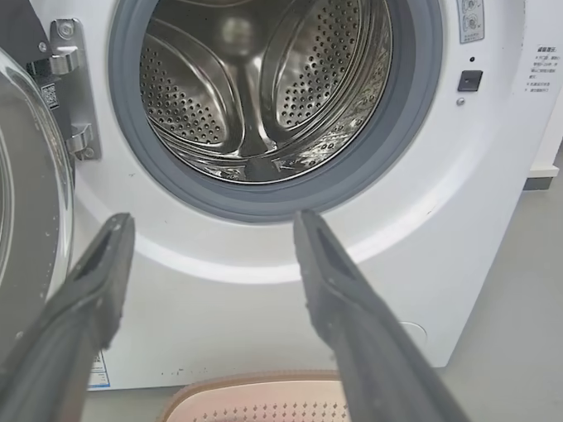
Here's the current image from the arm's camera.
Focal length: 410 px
Tell me the distance from the viewpoint to pixel (522,346). I need it in mm. Roughly is fine. Number only.
Answer: 793
How far is the white washing machine at (225,303) from me, looking through this camera in mm? Roughly is fine. Number only.
Answer: 534
Find the real distance, not the image one, between pixel (454,211) and the white washing machine at (225,303). I need it in mm. Roughly is fine. Number only.
Answer: 307
Using depth, how far is pixel (57,98) from the white perforated laundry basket at (225,410) in mm? Roughly is fine. Number only.
Answer: 414
Camera-to-pixel (57,98) range in mm? Roughly is fine. Number only.
Answer: 332
